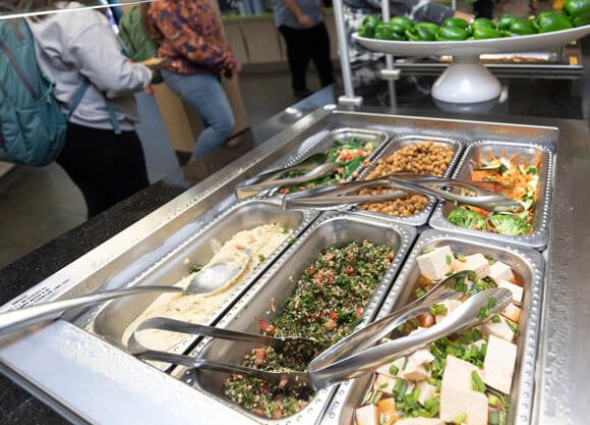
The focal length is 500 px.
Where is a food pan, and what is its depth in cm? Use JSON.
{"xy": [285, 288], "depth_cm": 53.3}
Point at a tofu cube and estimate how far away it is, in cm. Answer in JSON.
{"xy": [499, 364], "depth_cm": 38.8}
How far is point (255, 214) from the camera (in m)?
0.645
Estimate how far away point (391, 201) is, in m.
0.607
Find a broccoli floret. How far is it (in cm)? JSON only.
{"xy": [467, 219], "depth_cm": 54.3}
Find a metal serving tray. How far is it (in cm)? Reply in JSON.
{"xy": [198, 254], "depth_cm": 58.4}
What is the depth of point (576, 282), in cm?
41.5
